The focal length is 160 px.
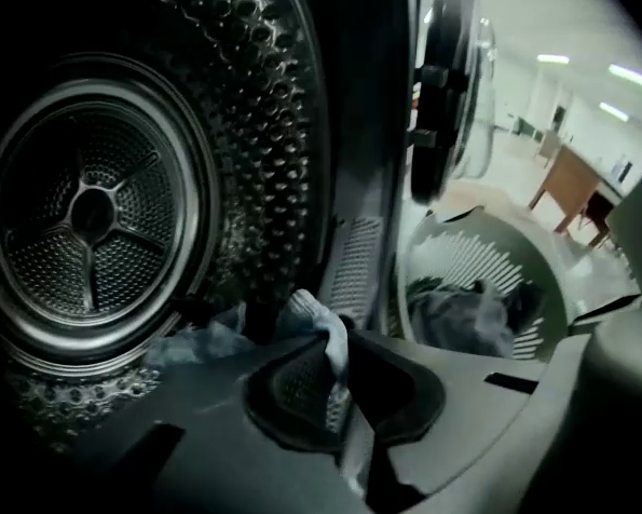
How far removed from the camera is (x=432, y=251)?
32.2 cm

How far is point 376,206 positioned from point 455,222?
220 mm

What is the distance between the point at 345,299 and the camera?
16.0cm

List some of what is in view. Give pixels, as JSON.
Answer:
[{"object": "pale blue-white cloth", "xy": [314, 322]}]

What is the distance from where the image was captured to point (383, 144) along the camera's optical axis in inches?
5.36

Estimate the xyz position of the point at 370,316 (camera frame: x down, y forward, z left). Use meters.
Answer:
(0.066, 0.168, -0.053)

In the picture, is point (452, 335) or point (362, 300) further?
point (452, 335)

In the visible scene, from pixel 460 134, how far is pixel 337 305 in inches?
9.99

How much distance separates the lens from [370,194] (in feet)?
0.58

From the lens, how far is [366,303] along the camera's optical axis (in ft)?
0.55

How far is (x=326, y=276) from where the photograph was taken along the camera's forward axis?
0.553 feet

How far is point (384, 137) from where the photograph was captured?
13.0 cm

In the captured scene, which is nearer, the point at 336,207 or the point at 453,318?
the point at 336,207

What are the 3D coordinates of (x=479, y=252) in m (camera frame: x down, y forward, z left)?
(-0.008, 0.272, -0.355)

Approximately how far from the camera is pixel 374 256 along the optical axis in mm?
179

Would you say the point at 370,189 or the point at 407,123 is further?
the point at 370,189

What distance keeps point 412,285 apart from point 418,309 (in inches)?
3.39

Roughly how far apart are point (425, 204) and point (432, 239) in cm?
8.0
